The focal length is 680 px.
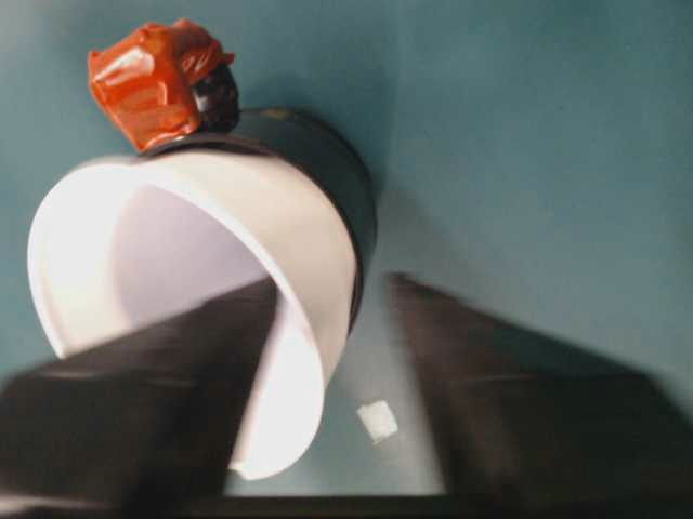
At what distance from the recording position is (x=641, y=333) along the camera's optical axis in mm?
240

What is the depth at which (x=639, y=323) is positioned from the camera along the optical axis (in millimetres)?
239

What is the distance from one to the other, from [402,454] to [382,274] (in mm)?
77

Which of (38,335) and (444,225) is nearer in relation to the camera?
(444,225)

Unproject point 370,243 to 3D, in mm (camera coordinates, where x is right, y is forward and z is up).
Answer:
(3, 218, 15)

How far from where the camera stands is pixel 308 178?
16.9 centimetres

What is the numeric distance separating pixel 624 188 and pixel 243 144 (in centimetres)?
12.9

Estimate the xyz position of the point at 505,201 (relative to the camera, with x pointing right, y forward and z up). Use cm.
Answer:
(4.9, 22.8, 3.0)

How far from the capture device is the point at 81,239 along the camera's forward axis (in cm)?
16.3

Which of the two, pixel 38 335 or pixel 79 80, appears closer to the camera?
pixel 79 80

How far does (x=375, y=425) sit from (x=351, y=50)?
0.458ft

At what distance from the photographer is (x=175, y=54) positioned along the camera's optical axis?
0.536ft

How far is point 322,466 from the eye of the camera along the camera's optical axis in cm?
27.7

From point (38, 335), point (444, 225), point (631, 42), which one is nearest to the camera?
point (631, 42)

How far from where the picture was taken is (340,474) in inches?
10.91

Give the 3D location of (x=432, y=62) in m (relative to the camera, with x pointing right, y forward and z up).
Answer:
(0.023, 0.214, 0.073)

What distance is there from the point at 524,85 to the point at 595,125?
2.6 cm

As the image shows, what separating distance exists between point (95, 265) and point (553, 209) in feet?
0.477

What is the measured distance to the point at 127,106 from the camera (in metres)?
0.163

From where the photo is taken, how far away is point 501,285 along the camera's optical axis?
9.43 inches

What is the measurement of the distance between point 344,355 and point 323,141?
0.292 feet

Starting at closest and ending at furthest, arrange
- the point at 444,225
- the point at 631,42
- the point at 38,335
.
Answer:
the point at 631,42 → the point at 444,225 → the point at 38,335
